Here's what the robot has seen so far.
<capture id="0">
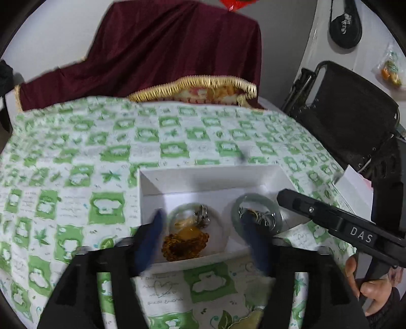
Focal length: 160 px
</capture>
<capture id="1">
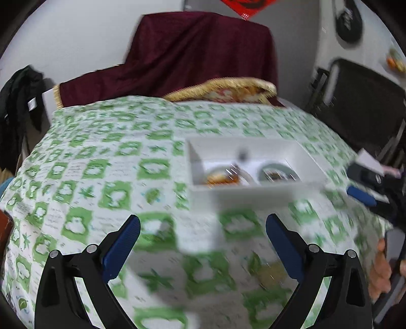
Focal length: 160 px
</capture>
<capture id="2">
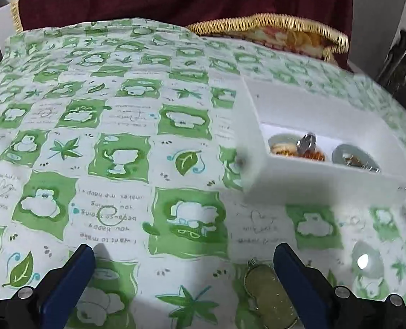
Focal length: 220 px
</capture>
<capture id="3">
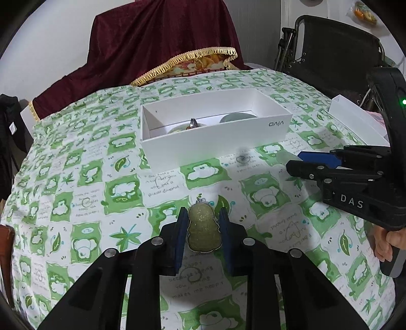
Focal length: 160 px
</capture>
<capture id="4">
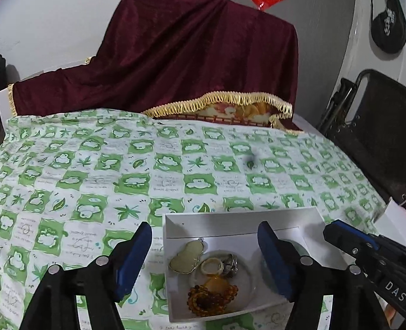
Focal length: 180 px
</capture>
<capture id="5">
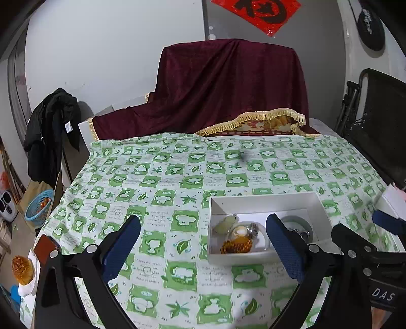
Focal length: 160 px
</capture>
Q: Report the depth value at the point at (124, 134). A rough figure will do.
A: 0.45 m.
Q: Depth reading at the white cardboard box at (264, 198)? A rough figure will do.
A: 0.23 m.
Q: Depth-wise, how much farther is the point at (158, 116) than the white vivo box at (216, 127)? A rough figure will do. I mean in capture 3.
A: 0.06 m.
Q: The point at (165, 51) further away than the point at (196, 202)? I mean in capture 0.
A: Yes.
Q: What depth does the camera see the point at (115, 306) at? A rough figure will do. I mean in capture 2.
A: 0.09 m.
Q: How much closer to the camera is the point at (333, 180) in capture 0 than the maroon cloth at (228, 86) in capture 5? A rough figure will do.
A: 0.10 m.
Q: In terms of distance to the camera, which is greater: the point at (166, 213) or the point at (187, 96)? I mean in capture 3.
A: The point at (187, 96).
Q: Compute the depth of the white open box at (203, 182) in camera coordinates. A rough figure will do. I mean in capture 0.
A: 0.19 m.
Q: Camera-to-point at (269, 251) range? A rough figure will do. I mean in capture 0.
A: 0.07 m.
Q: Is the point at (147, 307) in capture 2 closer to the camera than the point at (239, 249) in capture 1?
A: Yes.
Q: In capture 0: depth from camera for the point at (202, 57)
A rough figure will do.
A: 0.31 m.
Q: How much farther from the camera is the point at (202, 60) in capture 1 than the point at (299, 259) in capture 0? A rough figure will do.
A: 0.30 m.
